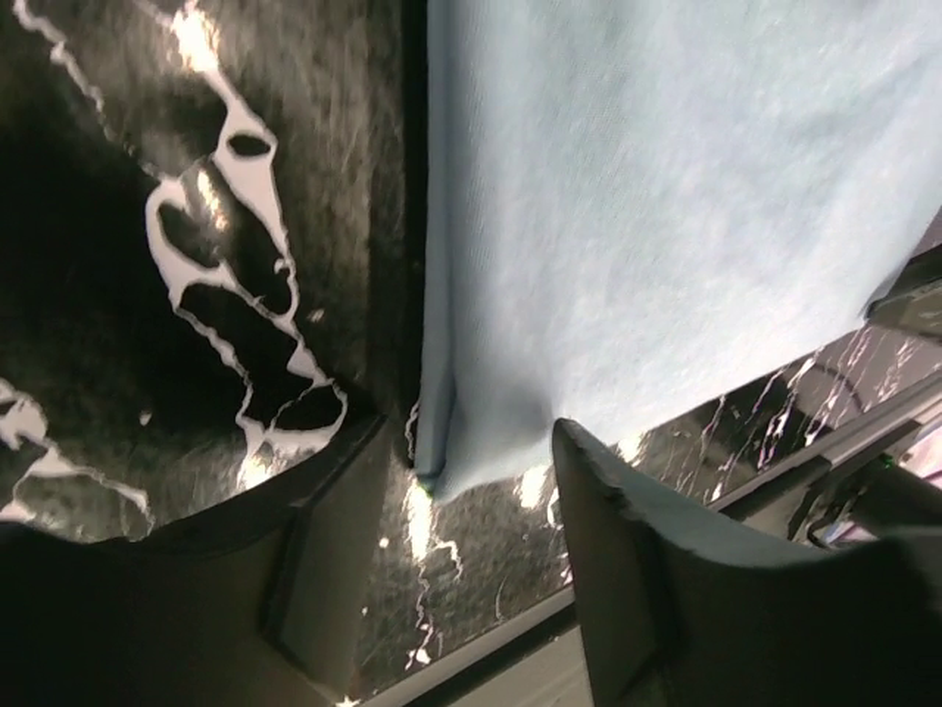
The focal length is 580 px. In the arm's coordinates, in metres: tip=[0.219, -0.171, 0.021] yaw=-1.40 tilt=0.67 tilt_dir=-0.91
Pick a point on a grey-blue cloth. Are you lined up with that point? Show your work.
Grey-blue cloth: pixel (682, 187)
Where the gripper would land, going straight down: (465, 433)
Offset right in the image ≈ 0.065 m
Offset up in the image ≈ 0.054 m
Image right, in the arm's axes = (cos(yaw), sin(yaw)) = (cos(-1.40), sin(-1.40)) = (0.170, -0.985)
Image up, in the arm's axes = (-sin(yaw), cos(yaw)) = (0.985, 0.170)
Move = offset right × image right + offset up × image up = 0.065 × (0.170, -0.985) + 0.054 × (0.985, 0.170) = (0.064, -0.055) m
Goal = tip + move = (0.219, -0.171) + (0.064, -0.055) = (0.283, -0.226) m
Distance to move = √(0.064² + (-0.055)²) = 0.084 m
Lined up (within 0.02 m)? 0.084 ≥ 0.02, so no
